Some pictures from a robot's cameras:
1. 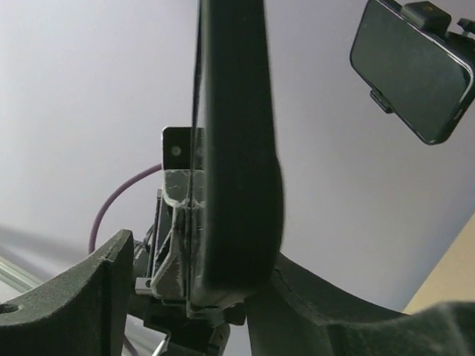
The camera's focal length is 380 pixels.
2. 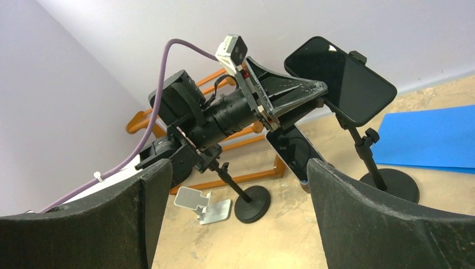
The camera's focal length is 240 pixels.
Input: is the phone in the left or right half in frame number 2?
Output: Right.
